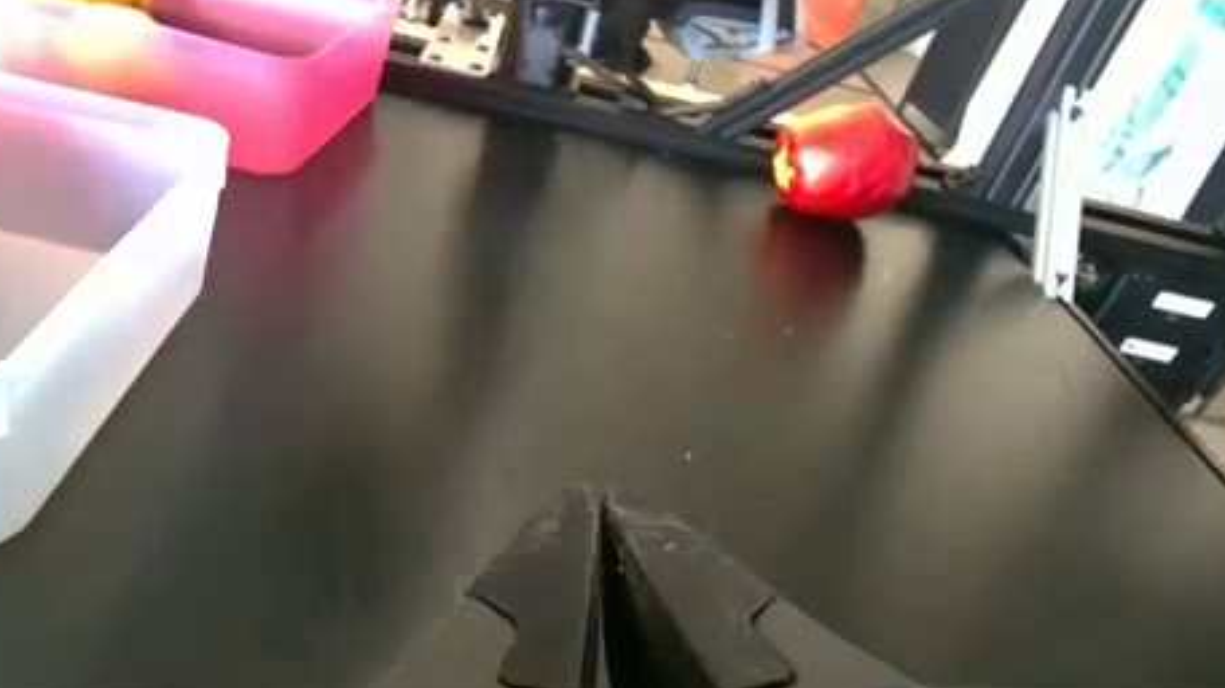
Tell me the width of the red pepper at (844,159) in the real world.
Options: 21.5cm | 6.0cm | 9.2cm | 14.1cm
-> 9.2cm
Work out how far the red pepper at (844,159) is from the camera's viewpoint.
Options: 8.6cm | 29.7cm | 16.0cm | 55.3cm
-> 55.3cm
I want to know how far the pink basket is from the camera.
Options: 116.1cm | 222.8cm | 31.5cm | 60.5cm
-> 60.5cm
